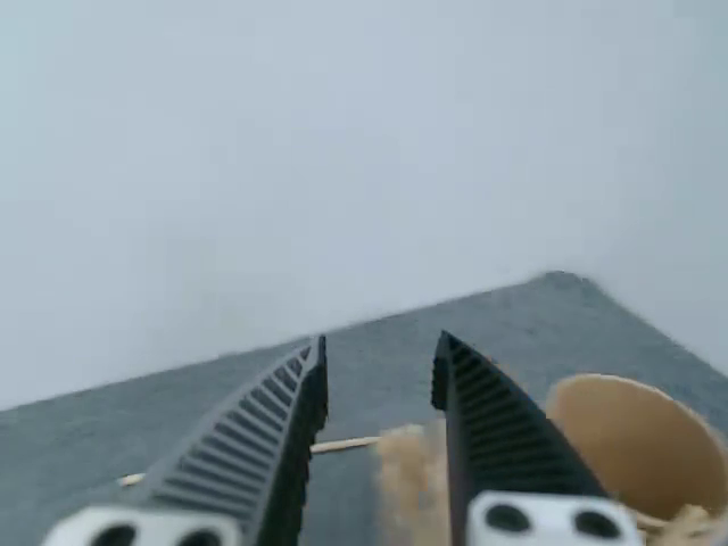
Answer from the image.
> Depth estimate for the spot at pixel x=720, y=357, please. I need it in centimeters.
The spot at pixel x=720, y=357 sits 59.6 centimeters from the camera.
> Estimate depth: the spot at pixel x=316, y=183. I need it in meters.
From the viewpoint of this photo, the spot at pixel x=316, y=183 is 0.441 meters away.
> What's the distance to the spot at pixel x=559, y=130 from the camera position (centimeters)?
In this image, the depth of the spot at pixel x=559, y=130 is roughly 57.3 centimeters.
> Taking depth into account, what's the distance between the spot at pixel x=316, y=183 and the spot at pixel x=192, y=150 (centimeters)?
The distance of the spot at pixel x=316, y=183 from the spot at pixel x=192, y=150 is about 10.9 centimeters.
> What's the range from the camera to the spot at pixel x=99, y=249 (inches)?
The estimated depth of the spot at pixel x=99, y=249 from the camera is 14.6 inches.
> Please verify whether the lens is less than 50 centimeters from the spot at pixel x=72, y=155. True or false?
True
